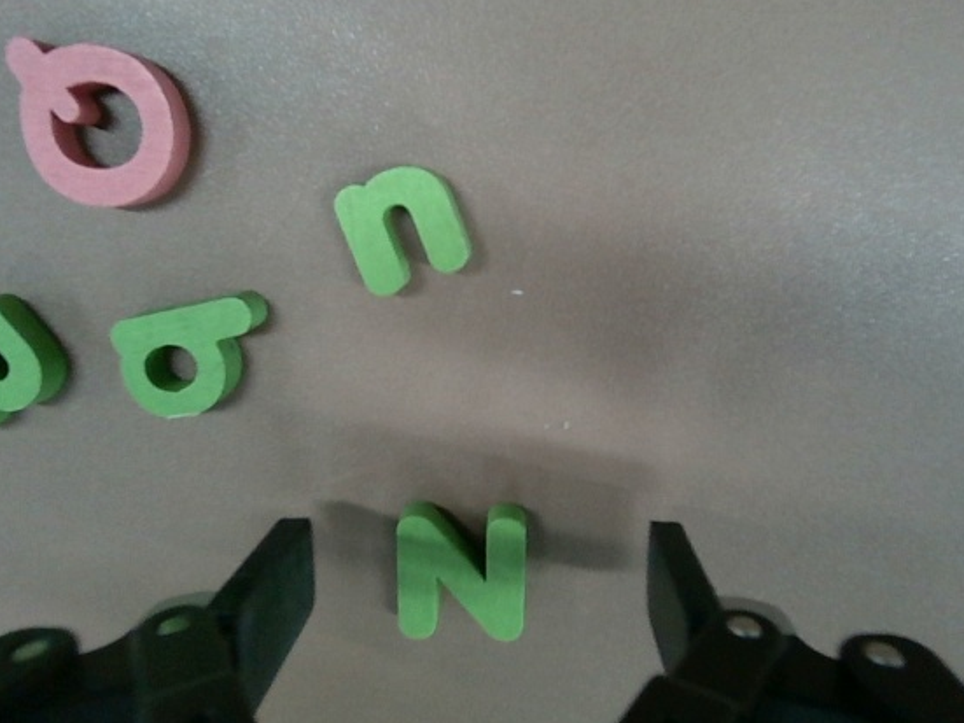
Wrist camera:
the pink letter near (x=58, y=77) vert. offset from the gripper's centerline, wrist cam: Up: 11.2 centimetres.
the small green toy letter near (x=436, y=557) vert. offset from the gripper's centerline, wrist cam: Up: 0.6 centimetres.
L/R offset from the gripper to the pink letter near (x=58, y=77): Left: 8.4 centimetres.
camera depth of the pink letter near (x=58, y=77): 13.7 centimetres.
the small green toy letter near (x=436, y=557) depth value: 15.6 centimetres.
